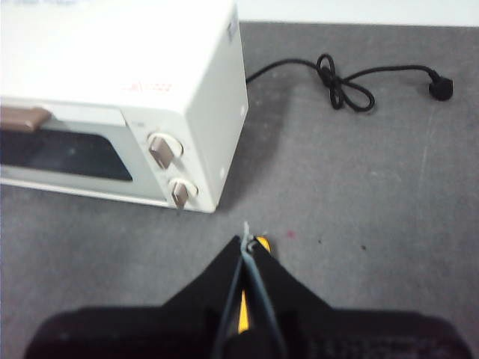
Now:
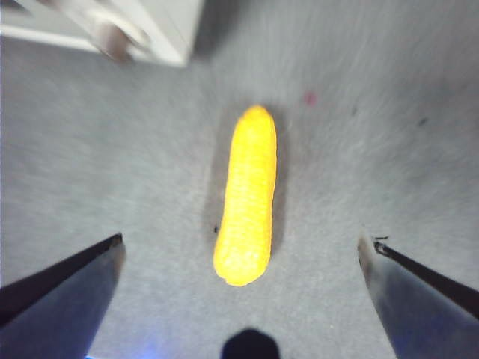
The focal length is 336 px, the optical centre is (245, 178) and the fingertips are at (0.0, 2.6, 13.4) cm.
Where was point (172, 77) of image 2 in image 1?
[203, 223]
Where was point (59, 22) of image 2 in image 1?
[149, 187]
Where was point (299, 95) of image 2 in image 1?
[284, 232]
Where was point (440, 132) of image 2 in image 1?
[375, 254]
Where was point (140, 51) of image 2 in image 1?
[189, 203]
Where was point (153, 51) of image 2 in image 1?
[197, 203]
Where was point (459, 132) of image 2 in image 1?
[387, 254]
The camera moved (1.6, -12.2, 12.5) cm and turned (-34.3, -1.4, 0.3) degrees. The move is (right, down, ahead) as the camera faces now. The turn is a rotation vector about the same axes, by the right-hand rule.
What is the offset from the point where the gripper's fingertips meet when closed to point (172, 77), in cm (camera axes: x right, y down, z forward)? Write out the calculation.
In image 1: (203, 223)
Lens distortion: small
With the camera's turn undone = (203, 223) rotated by (34.3, 1.4, -0.3) degrees = (207, 10)
Shift in y = 10 - 77 = -67 px
Pixels from centre = 10 - 178 = -168 px
Depth = (focal length · move down - pixels from centre · move ahead) / shift = (336 · (-12.2) - (-168) · 12.5) / (-67) = (-4099.2 - (-2100)) / (-67) = -1999.2 / (-67) = 29.8 cm
Right of the camera = (x - centre x) · depth / focal length = (172 - 245) · 29.8 / 336 = -6.5 cm
Down from the camera = (y - centre y) · depth / focal length = (77 - 178) · 29.8 / 336 = -9.0 cm
From the fingertips = (right, down, depth) - fingertips = (-6.5, -9.0, 29.8) - (0.0, 2.6, 13.4) = (-6.5, -11.6, 16.4) cm
Between the fingers? no
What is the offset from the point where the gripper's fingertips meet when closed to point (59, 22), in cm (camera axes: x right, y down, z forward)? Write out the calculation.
In image 1: (149, 187)
Lens distortion: small
With the camera's turn undone = (149, 187) rotated by (34.3, 1.4, -0.3) degrees = (140, -37)
Shift in x = 140 - 59 = 81 px
Pixels from centre = 140 - 245 = -105 px
Depth = (focal length · move right - pixels from centre · move ahead) / shift = (336 · 1.6 - (-105) · 12.5) / 81 = (537.6 - (-1312.5)) / 81 = 1850.1 / 81 = 22.8 cm
Right of the camera = (x - centre x) · depth / focal length = (59 - 245) · 22.8 / 336 = -12.6 cm
Down from the camera = (y - centre y) · depth / focal length = (22 - 178) · 22.8 / 336 = -10.6 cm
From the fingertips = (right, down, depth) - fingertips = (-12.6, -10.6, 22.8) - (0.0, 2.6, 13.4) = (-12.6, -13.2, 9.4) cm
Between the fingers? no
